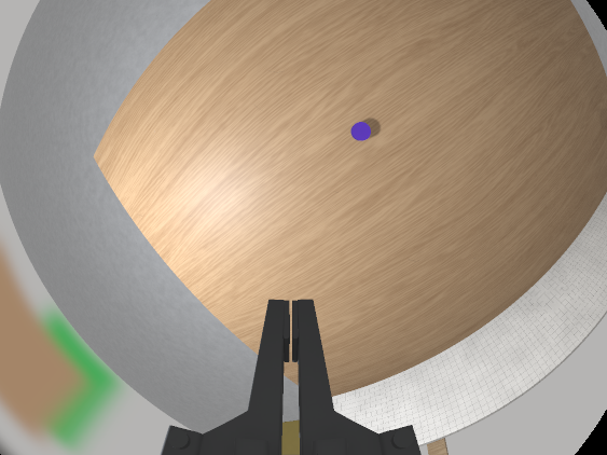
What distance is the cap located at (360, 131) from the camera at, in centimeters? ~30.0 cm
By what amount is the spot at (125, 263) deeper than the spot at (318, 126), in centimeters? ~103.5 cm
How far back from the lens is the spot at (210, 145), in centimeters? ~34.2 cm
